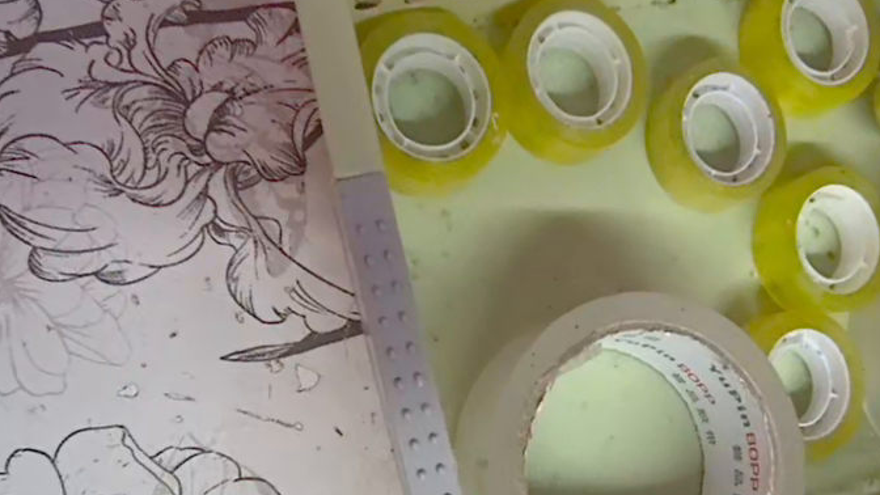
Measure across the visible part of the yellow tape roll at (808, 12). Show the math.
Actual size ~ 5.1 cm
Edges: (741, 55), (876, 17)
Size in the image = sqrt((876 - 741)**2 + (55 - 17)**2) = 140 px
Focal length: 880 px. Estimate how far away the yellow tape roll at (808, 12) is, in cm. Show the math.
Distance = focal length * actual size / size in the image = 880 * 5.1 / 140 = 32.1 cm
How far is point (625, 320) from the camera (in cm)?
24.7
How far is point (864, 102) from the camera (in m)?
0.332
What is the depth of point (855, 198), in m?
0.307
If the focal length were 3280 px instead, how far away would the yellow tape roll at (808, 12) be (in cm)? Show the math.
Distance = focal length * actual size / size in the image = 3280 * 5.1 / 140 = 119.5 cm
